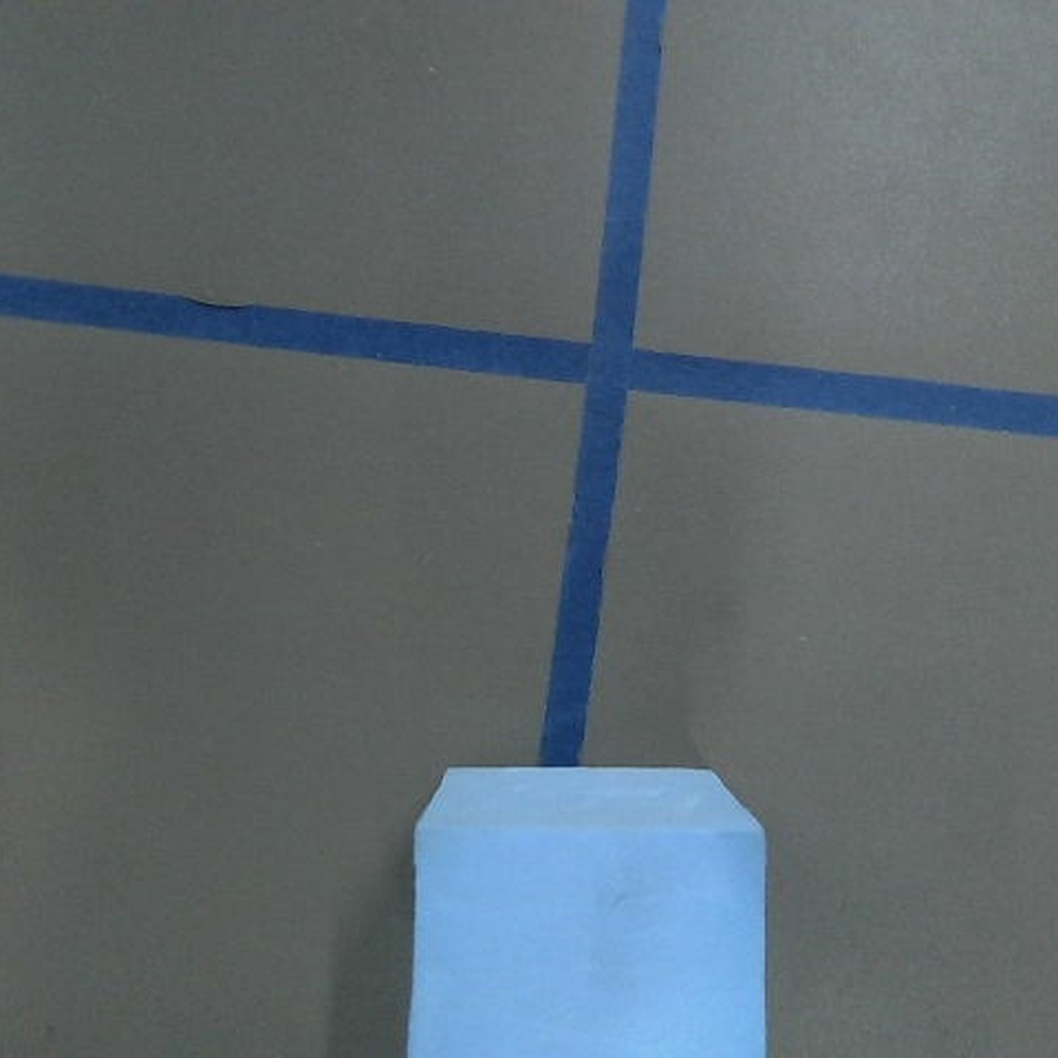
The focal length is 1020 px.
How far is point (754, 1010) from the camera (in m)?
0.170
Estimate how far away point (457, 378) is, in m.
0.241
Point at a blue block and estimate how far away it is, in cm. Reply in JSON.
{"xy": [589, 898], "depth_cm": 17.3}
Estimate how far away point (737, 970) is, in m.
0.171
